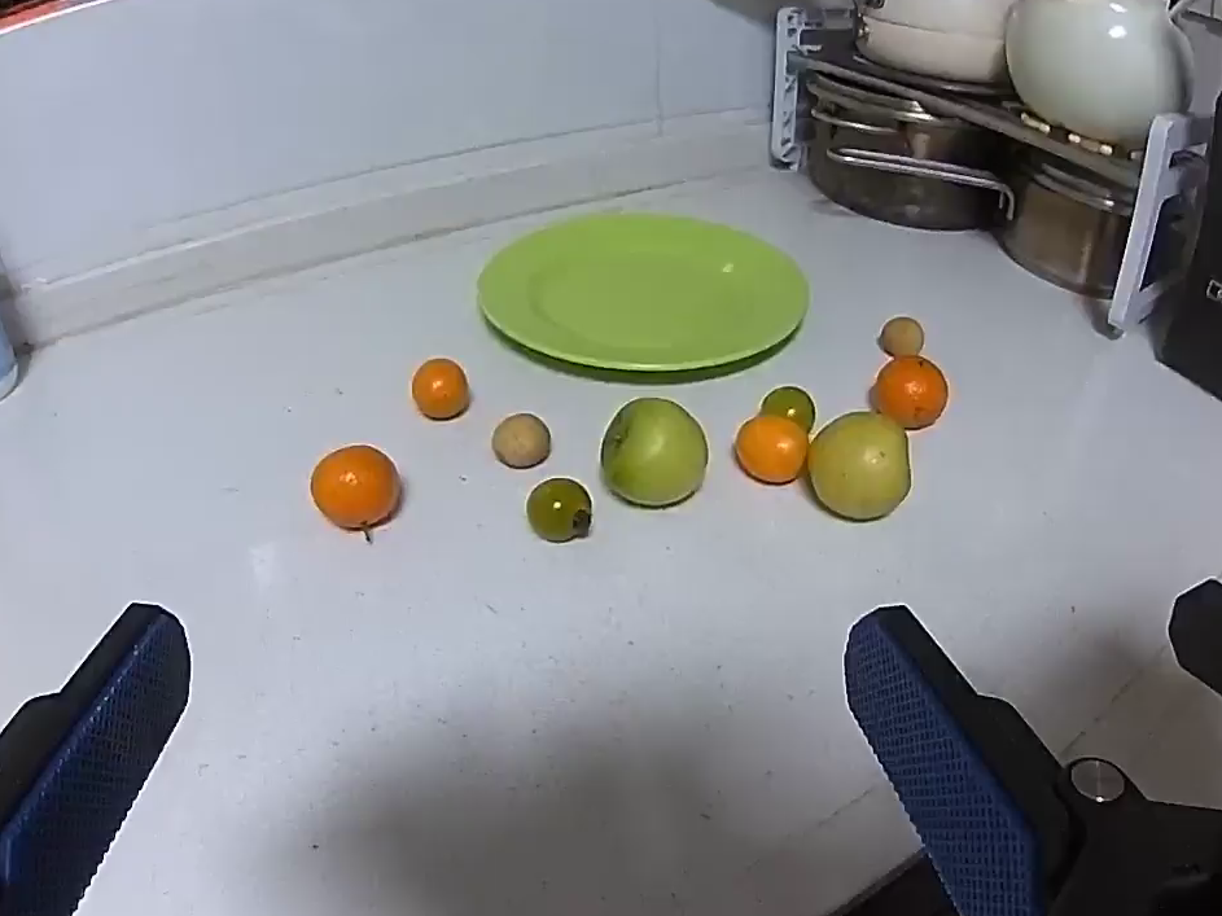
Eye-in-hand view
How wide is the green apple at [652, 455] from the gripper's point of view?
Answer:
0.049m
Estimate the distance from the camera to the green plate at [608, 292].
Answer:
0.552m
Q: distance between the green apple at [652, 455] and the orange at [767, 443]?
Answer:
0.064m
